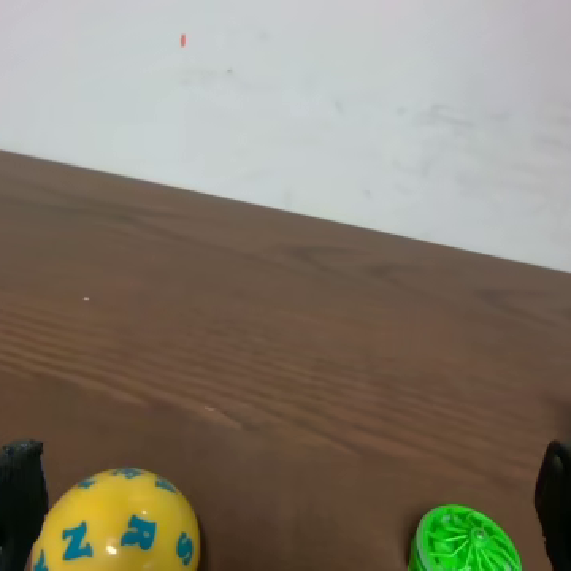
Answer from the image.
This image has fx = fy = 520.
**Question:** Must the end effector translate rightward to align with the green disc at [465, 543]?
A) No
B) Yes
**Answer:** B

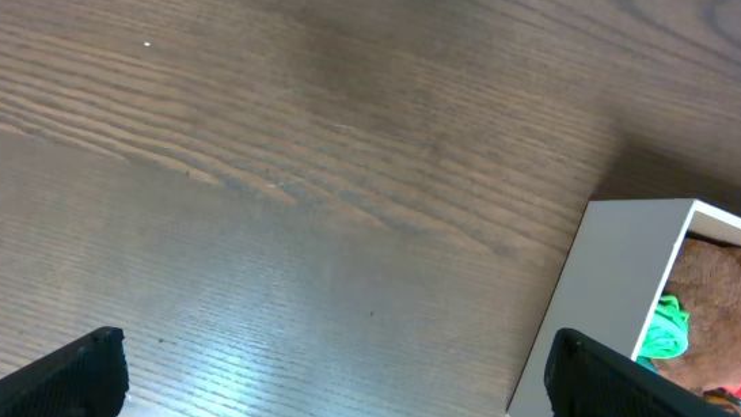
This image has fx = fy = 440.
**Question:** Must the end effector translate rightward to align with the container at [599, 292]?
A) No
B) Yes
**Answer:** B

